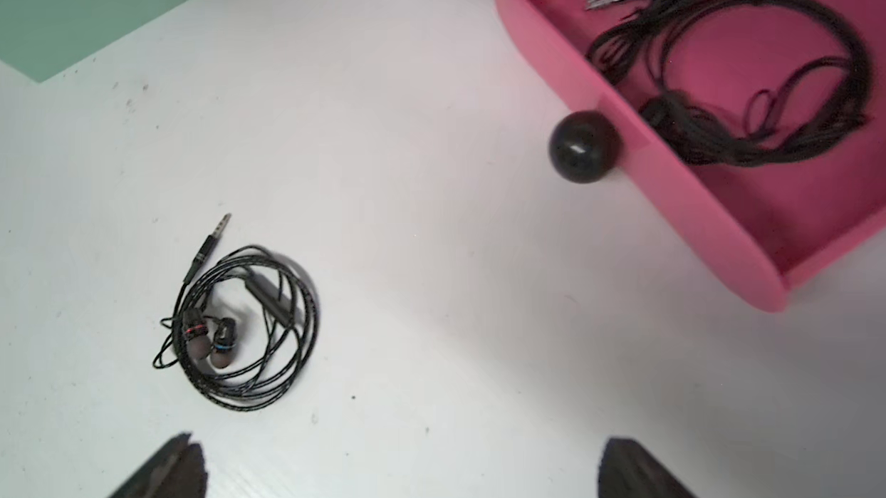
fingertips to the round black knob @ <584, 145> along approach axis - 13.3 cm
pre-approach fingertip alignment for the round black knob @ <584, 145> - 8.2 cm right / 1.1 cm up
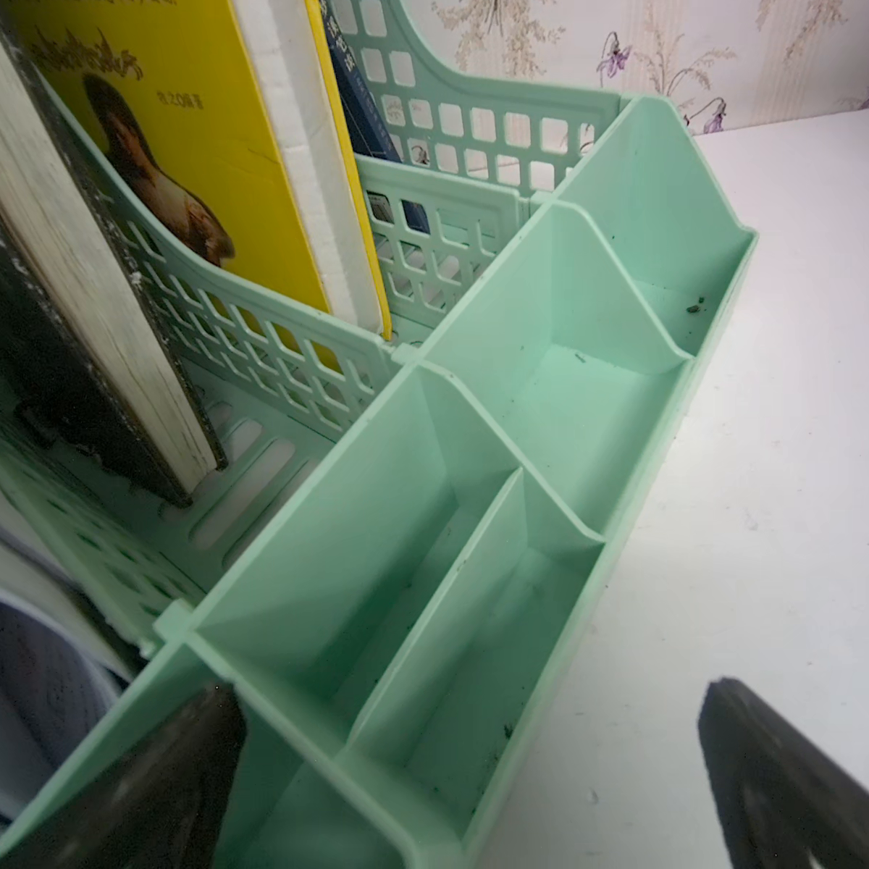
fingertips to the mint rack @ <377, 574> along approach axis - 5.7 cm
